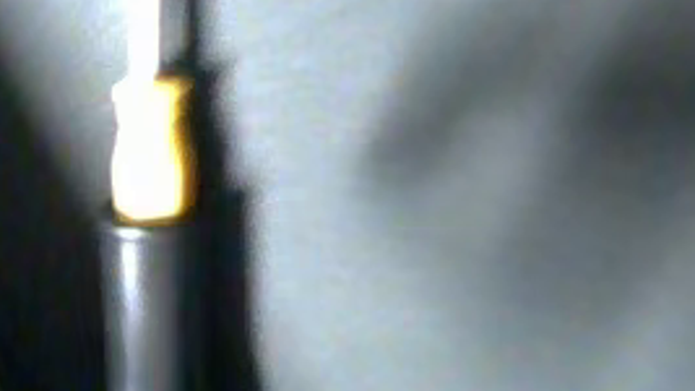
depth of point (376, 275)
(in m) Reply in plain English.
In camera coordinates, point (376, 275) has a depth of 0.170 m.

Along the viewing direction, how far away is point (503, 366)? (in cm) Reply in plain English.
The estimated depth of point (503, 366) from the camera is 17.5 cm.

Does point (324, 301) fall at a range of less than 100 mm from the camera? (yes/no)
No.

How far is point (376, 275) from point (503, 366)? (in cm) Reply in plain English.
Point (503, 366) lies at a distance from point (376, 275) of about 3.3 cm.

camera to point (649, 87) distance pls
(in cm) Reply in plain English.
Point (649, 87) has a depth from the camera of 14.3 cm.

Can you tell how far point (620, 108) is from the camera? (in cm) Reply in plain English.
The camera is separated from point (620, 108) by 14.6 cm.

